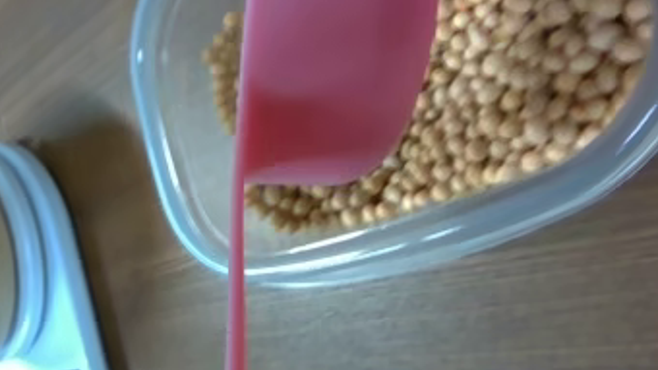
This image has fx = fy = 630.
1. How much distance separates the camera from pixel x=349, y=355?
0.264 m.
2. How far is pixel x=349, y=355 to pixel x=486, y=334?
0.061 m.
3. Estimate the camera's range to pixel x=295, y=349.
0.280 m.
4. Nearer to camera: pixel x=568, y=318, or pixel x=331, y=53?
Pixel x=331, y=53.
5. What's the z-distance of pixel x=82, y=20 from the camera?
0.355 m.
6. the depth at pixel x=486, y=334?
0.230 m.
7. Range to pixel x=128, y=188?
0.340 m.
